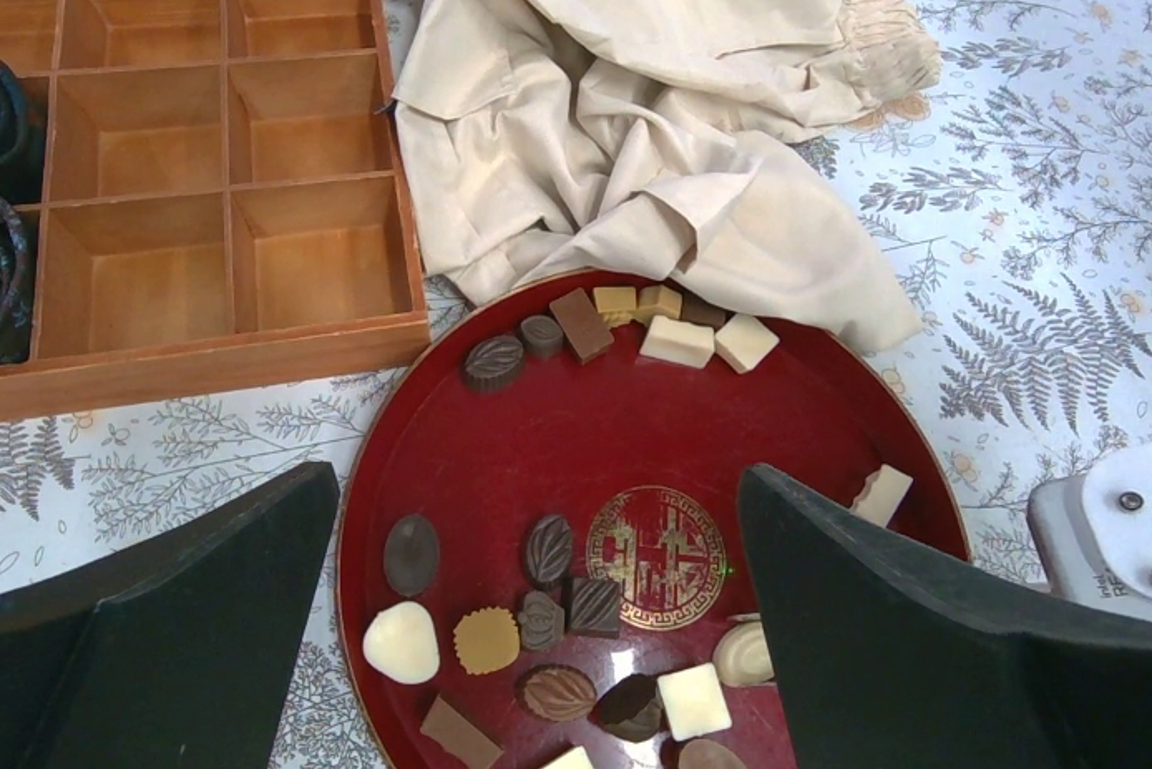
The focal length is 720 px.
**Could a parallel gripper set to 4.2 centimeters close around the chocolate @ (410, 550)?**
Yes

